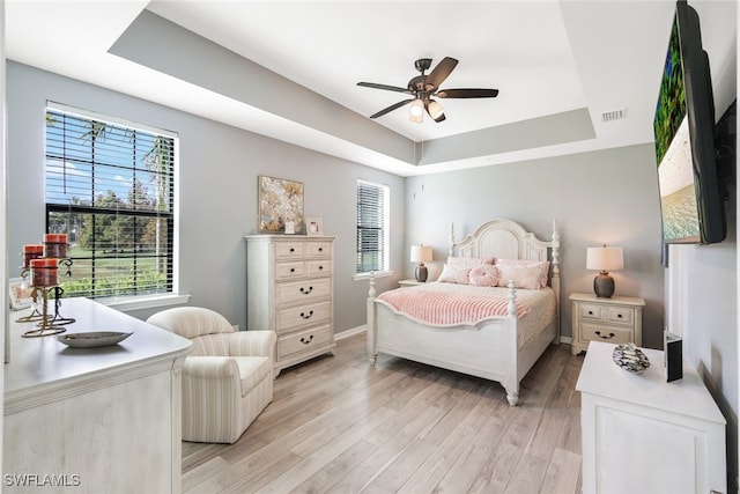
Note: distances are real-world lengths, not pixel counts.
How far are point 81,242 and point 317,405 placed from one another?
2.16 meters

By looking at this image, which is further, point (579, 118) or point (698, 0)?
point (579, 118)

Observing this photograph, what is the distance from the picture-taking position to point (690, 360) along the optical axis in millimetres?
1688

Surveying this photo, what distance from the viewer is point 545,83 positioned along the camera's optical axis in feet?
10.5

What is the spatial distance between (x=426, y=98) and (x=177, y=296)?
274cm

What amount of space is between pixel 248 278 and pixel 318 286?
74cm

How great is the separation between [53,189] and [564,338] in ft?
17.7

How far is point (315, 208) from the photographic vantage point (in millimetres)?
4203

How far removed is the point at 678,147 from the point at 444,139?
3723 mm

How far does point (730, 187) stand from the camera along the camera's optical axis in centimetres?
116

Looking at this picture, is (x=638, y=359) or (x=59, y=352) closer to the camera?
(x=59, y=352)

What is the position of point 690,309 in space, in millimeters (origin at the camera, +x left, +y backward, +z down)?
(-1657, -1729, 323)

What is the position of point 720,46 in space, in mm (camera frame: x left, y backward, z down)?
(-1320, -1259, -752)

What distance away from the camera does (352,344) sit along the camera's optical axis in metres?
4.33

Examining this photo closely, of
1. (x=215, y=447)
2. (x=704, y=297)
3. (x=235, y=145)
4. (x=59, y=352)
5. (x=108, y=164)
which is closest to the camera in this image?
(x=59, y=352)

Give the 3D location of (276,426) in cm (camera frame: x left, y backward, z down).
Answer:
(66, -239, 128)

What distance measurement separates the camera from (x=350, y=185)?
186 inches

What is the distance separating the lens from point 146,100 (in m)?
2.75

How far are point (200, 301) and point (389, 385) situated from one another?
1.91 meters

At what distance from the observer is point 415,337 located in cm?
329

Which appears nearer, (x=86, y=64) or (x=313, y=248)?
(x=86, y=64)

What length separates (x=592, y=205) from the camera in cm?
422

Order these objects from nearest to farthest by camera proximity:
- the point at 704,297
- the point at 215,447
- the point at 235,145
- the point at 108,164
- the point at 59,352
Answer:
the point at 59,352, the point at 704,297, the point at 215,447, the point at 108,164, the point at 235,145
